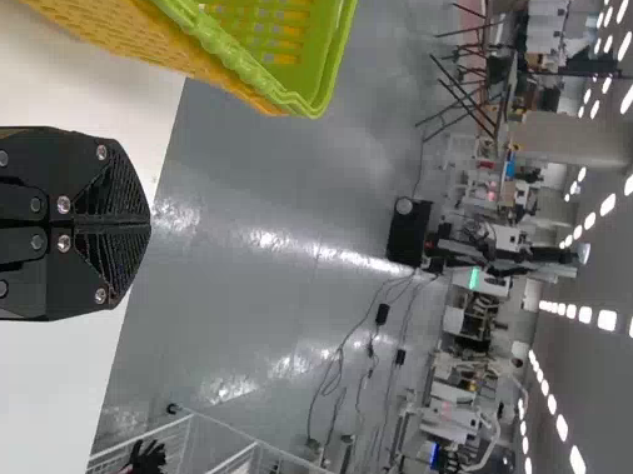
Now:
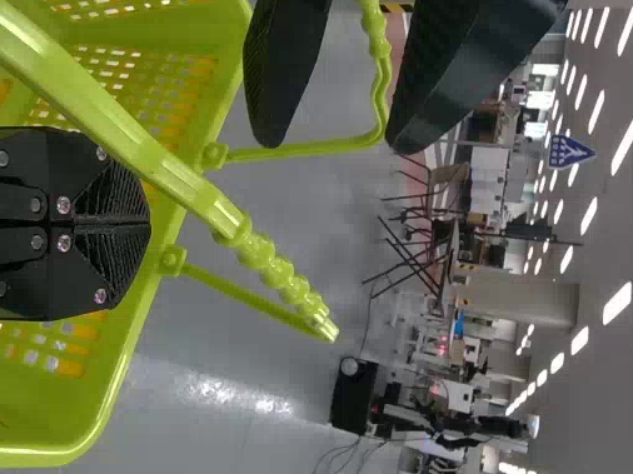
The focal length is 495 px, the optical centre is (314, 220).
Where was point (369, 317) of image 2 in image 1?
[422, 160]
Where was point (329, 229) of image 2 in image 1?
[383, 68]
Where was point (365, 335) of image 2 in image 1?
[418, 179]
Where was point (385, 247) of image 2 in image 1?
[438, 88]
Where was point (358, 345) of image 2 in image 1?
[410, 189]
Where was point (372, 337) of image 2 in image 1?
[425, 179]
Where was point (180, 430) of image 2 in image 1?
[261, 254]
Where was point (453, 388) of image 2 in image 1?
[500, 231]
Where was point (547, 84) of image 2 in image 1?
out of view
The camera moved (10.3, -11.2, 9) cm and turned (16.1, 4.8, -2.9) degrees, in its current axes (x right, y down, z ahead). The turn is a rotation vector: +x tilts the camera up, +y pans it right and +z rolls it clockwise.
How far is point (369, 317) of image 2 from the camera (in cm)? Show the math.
Same point in image 1: (422, 160)
Lens distortion: small
Corrected for the turn = (422, 160) rotated by (-16.1, -4.8, 2.9) degrees = (379, 304)
Disparity in y = 304 - 317 = -13 px
Pixels from centre = 304 - 220 = 84 px
Depth = (focal length × move down - pixels from centre × move ahead) / disparity = (495 × (-11.2) - 84 × 9) / (-13) = (-5544 - 756) / (-13) = -6300 / (-13) = 484.6 cm
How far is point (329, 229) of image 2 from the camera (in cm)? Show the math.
Same point in image 1: (383, 68)
Lens distortion: small
Corrected for the turn = (383, 68) rotated by (-16.1, -4.8, 2.9) degrees = (343, 215)
Disparity in x = 343 - 329 = 14 px
Pixels from centre = 343 - 314 = 29 px
Depth = (focal length × move right - pixels from centre × move ahead) / disparity = (495 × 10.3 - 29 × 9) / 14 = (5098.5 - 261) / 14 = 4837.5 / 14 = 345.5 cm
